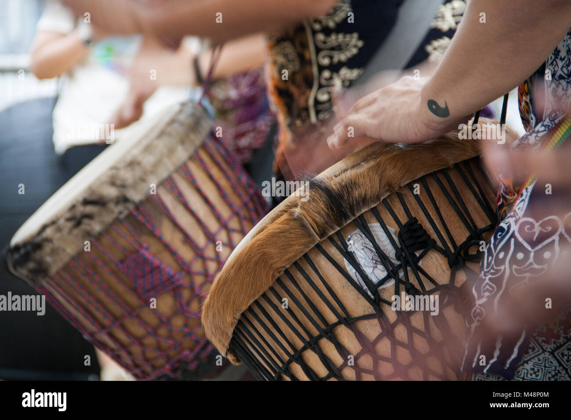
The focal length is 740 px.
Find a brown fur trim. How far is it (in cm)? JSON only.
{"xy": [319, 222], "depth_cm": 69.2}
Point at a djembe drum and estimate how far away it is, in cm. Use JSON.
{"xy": [359, 270], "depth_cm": 70.2}
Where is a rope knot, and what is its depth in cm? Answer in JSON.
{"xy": [412, 237], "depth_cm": 69.7}
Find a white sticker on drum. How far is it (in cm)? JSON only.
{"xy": [371, 256], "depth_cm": 70.1}
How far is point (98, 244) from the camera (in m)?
1.035
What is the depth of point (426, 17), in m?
0.931
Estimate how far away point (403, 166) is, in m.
0.702
